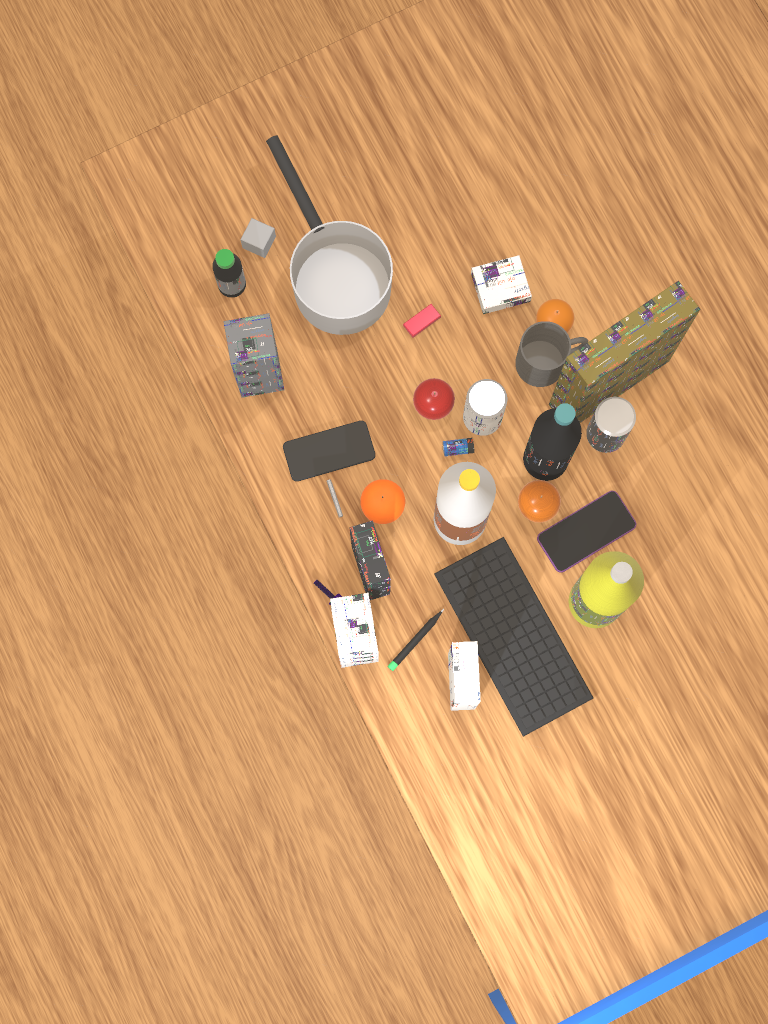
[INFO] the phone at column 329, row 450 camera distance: 2.7 meters
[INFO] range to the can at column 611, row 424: 2.6 meters
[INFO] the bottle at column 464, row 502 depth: 2.5 meters
